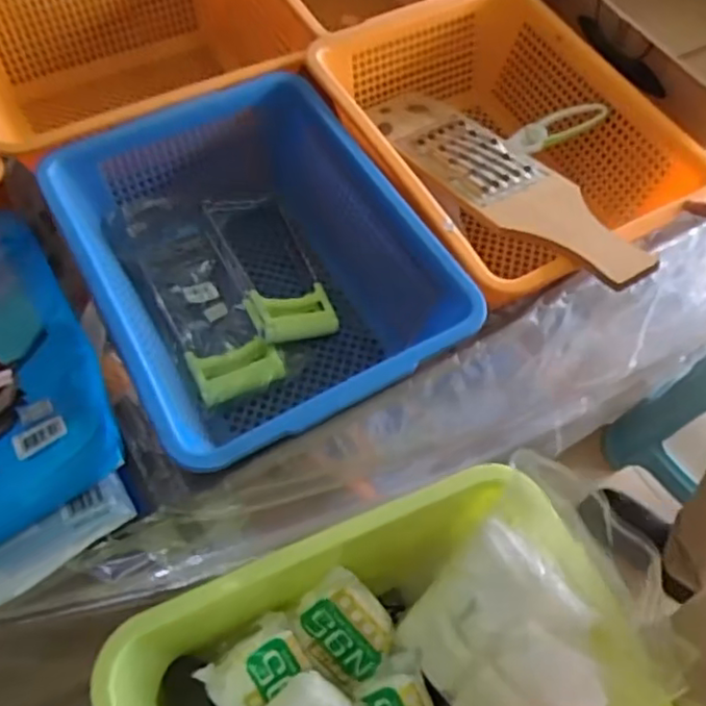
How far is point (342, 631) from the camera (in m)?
0.767
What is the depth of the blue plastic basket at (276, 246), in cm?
64.9
